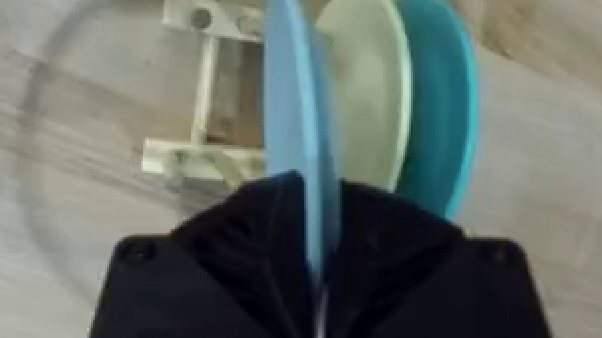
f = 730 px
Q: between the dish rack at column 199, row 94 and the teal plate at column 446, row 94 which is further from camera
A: the dish rack
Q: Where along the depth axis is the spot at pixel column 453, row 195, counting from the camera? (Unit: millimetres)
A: 260 mm
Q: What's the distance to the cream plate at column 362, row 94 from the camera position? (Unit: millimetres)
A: 278 mm
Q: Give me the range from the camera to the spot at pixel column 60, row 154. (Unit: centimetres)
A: 34 cm
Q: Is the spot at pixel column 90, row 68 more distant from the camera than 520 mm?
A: no
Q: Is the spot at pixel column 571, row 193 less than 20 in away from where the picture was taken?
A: yes
